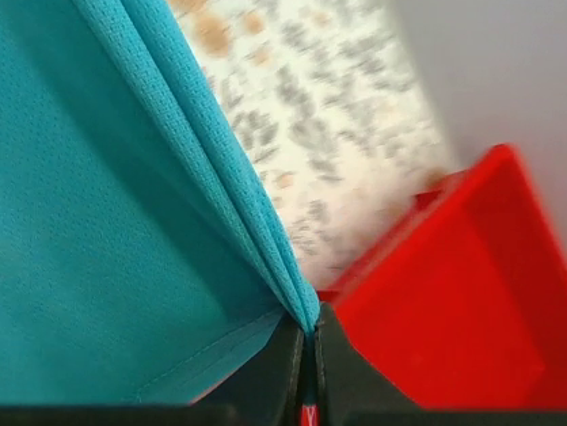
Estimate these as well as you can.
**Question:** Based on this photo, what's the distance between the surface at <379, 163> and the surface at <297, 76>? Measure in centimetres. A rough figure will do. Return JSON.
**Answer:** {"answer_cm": 11}

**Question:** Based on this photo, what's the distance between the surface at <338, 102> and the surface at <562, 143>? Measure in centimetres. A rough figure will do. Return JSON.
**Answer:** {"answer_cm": 21}

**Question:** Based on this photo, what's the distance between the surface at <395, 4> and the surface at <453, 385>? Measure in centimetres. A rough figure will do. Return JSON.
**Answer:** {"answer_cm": 37}

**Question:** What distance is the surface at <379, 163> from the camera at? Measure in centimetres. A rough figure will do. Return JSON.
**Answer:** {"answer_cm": 48}

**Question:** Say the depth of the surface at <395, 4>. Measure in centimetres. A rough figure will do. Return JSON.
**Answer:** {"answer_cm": 52}

